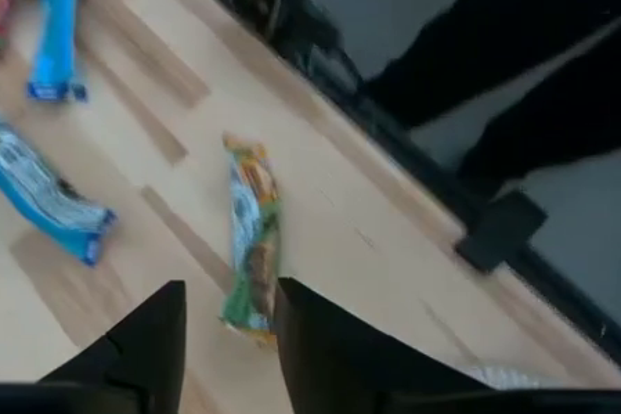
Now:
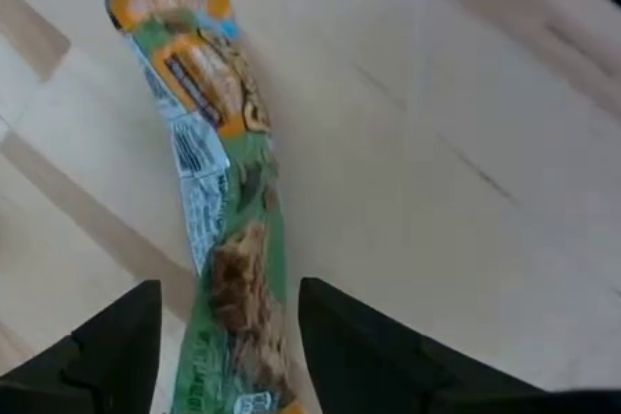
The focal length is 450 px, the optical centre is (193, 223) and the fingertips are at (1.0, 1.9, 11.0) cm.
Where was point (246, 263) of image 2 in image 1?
[266, 252]
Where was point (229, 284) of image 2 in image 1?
[256, 262]
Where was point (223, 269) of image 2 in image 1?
[255, 253]
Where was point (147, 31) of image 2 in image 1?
[235, 153]
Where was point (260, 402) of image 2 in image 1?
[262, 320]
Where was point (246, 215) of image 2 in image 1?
[267, 234]
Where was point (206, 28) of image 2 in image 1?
[258, 158]
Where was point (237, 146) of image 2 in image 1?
[265, 207]
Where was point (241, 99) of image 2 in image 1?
[271, 187]
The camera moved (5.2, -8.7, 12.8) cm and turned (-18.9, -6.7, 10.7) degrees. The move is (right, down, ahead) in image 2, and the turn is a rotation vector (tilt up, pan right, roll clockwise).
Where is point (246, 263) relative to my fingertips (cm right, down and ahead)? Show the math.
In image 1: (266, 252)
Lens distortion: small
With the camera's turn undone = (266, 252) rotated by (18.9, 6.7, -10.7) degrees = (315, 79)
Shift in y = 79 - 263 = -184 px
Pixels from centre = 79 - 223 = -144 px
Depth = (focal length * move down - pixels from centre * move ahead) / shift = (450 * (-8.7) - (-144) * 12.8) / (-184) = (-3915 - (-1843.2)) / (-184) = -2071.8 / (-184) = 11.3 cm
Right of the camera = (x - centre x) * depth / focal length = (246 - 193) * 11.3 / 450 = 1.3 cm
Down from the camera = (y - centre y) * depth / focal length = (263 - 223) * 11.3 / 450 = 1.0 cm
Offset = (right, down, depth) - fingertips = (1.3, 1.0, 11.3) - (1.0, 1.9, 11.0) = (0.3, -0.9, 0.3) cm
Between the fingers? maybe
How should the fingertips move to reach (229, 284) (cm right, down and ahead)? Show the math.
In image 1: (256, 262)
Lens distortion: small
With the camera's turn undone = (256, 262) rotated by (18.9, 6.7, -10.7) degrees = (306, 93)
Shift in y = 93 - 284 = -191 px
Pixels from centre = 93 - 223 = -130 px
Depth = (focal length * move down - pixels from centre * move ahead) / shift = (450 * (-8.7) - (-130) * 12.8) / (-191) = (-3915 - (-1664)) / (-191) = -2251 / (-191) = 11.8 cm
Right of the camera = (x - centre x) * depth / focal length = (229 - 193) * 11.8 / 450 = 0.9 cm
Down from the camera = (y - centre y) * depth / focal length = (284 - 223) * 11.8 / 450 = 1.6 cm
Offset = (right, down, depth) - fingertips = (0.9, 1.6, 11.8) - (1.0, 1.9, 11.0) = (-0.1, -0.3, 0.8) cm
Between the fingers? maybe
